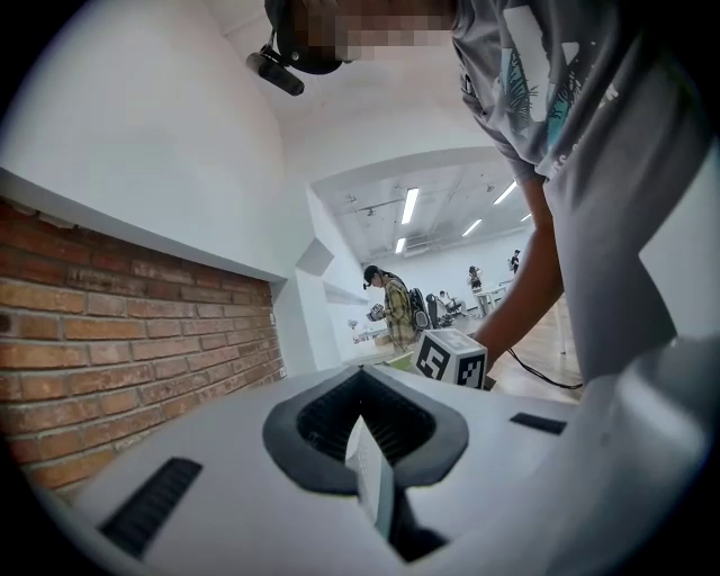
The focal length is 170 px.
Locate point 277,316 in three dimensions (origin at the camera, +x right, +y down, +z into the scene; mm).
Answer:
(-494, 168, 940)

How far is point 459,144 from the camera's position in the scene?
1.034 meters

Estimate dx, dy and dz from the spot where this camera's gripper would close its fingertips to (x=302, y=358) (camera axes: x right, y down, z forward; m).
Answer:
(-0.340, 0.342, 0.782)

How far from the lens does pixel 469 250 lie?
14.820 feet

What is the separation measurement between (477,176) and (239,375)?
165.87 inches

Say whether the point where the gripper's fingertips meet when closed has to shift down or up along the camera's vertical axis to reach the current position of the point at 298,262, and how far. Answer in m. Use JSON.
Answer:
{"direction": "up", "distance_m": 0.206}

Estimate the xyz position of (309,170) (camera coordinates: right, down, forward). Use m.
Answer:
(-0.404, -0.935, 1.163)

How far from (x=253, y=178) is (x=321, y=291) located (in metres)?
0.871

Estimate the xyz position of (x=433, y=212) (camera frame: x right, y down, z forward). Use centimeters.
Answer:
(167.5, -176.3, 357.0)

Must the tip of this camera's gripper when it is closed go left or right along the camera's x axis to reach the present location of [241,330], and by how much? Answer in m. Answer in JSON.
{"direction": "left", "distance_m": 0.544}

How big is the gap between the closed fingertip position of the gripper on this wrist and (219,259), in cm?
67.5

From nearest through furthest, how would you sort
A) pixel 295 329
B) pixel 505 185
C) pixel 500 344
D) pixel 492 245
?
pixel 500 344, pixel 295 329, pixel 505 185, pixel 492 245

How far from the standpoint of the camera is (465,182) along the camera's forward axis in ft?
8.947

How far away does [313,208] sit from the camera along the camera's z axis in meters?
1.075

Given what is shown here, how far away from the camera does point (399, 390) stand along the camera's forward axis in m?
0.082

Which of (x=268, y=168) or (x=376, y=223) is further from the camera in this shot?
(x=376, y=223)

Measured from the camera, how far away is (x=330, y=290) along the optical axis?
1.798 m

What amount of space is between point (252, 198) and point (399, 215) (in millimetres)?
3335

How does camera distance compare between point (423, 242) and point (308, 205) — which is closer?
point (308, 205)

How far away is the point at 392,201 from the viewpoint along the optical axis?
305.7cm

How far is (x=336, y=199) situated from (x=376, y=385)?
10.127 ft

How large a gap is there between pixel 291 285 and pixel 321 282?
386mm

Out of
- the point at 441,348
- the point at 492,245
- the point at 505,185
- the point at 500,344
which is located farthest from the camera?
the point at 492,245

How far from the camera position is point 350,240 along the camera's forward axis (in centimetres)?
407.1

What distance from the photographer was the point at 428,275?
4.660m

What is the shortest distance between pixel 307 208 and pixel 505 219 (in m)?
5.659
